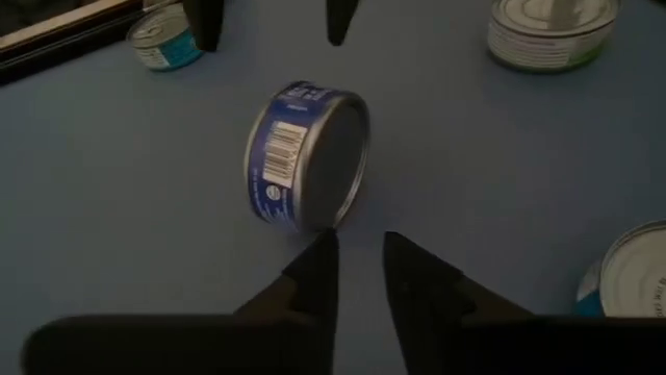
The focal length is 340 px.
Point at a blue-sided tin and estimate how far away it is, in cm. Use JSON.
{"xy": [306, 152], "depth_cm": 16.1}
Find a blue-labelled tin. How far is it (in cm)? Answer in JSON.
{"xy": [160, 36], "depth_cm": 35.7}
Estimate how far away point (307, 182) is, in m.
0.167
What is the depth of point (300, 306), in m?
0.060
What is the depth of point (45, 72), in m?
0.432
